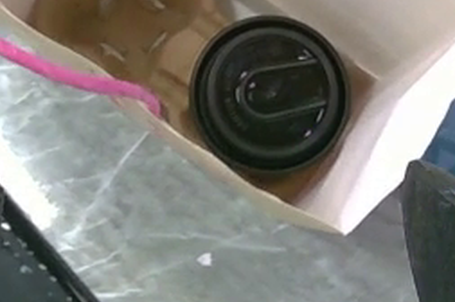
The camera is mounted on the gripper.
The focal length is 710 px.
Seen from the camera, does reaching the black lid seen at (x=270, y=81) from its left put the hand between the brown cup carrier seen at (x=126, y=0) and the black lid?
yes
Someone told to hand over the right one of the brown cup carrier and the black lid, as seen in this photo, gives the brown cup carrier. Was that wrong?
yes
